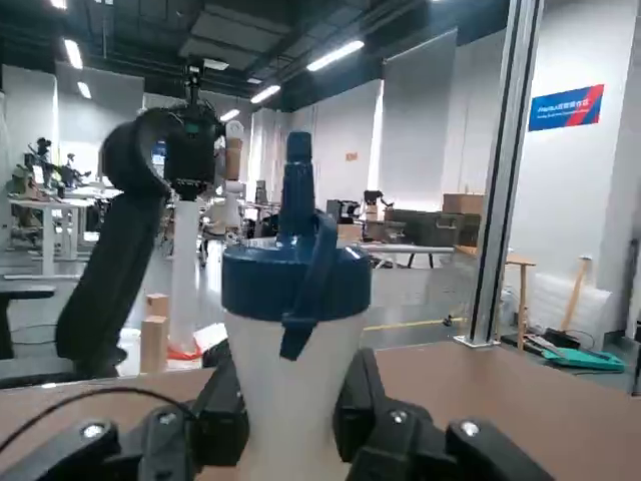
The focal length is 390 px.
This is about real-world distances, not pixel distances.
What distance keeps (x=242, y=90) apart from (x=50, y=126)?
3127mm

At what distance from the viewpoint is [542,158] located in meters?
3.38

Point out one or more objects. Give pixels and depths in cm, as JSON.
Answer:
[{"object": "dark open ceiling", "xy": [241, 41], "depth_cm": 593.7}]

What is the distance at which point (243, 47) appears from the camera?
6.12 metres

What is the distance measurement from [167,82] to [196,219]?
5.85 metres

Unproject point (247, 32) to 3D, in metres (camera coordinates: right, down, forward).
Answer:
(-1.110, -3.112, 5.645)

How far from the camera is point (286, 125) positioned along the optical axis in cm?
695.4

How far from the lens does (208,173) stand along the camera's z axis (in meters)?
1.91

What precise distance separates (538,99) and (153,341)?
360.0cm

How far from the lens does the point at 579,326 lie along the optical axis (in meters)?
3.06

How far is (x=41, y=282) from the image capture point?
11.426ft

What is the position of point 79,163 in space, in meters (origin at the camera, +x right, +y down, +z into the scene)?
(-3.904, -1.293, 6.148)

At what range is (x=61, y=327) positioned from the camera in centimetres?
101.3

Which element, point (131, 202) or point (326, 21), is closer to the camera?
point (131, 202)

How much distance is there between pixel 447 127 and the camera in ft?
16.32

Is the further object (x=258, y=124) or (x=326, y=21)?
(x=258, y=124)

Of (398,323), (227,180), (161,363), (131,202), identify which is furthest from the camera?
(398,323)

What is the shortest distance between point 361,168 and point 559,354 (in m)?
4.16
